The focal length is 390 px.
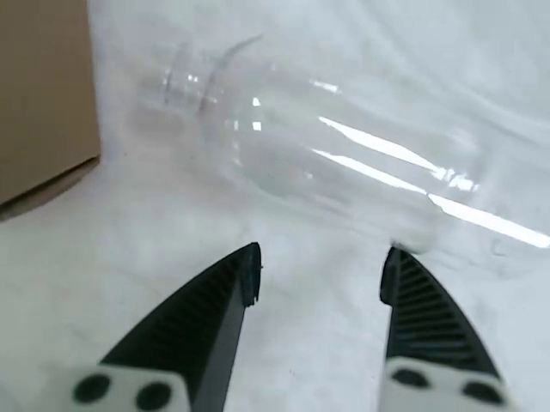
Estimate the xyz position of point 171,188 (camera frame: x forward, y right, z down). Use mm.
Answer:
(142, -40, -7)

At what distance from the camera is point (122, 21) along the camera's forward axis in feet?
0.405

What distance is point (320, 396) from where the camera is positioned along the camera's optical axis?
17.2 centimetres

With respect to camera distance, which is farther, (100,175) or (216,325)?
(100,175)

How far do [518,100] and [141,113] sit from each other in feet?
0.413

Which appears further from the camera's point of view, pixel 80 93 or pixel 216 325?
pixel 80 93

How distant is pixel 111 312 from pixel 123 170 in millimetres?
63

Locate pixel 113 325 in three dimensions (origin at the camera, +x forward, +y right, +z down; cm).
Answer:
(16.4, -7.1, 5.0)

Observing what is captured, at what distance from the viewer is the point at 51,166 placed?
11.2 cm

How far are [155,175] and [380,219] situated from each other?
8.3 centimetres

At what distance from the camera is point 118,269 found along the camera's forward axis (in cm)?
15.4

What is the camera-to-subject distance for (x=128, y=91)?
13.1cm

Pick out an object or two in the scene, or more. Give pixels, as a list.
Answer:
- clear bottle (344, 146)

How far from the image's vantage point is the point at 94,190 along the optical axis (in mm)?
143

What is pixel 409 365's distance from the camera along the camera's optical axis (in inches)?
3.07

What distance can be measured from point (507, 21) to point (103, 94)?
13.2cm

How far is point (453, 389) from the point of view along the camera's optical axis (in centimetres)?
7.1
